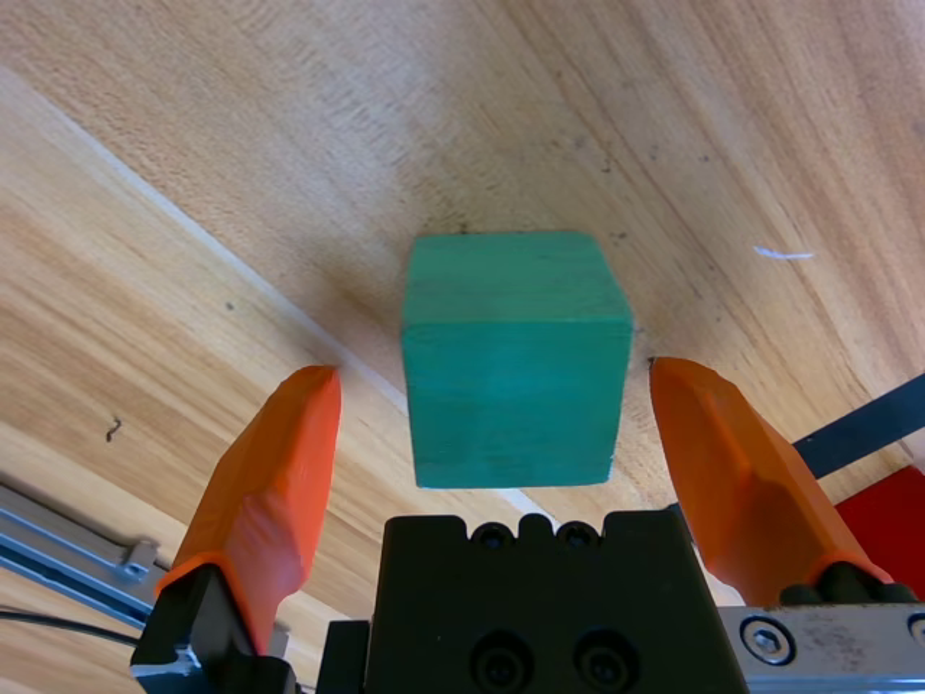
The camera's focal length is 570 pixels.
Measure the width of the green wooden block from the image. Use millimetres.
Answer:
That'd be about 39mm.
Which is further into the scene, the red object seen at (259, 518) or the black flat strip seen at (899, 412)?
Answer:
Farther: the black flat strip
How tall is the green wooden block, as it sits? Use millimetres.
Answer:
Its top is 41mm up.
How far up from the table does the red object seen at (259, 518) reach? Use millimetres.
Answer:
Its top is 71mm up.
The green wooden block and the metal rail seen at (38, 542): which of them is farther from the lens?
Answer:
The metal rail is further.
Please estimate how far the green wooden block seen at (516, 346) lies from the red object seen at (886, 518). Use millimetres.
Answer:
145mm
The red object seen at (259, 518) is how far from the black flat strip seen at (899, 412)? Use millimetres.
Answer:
Just about 171mm.
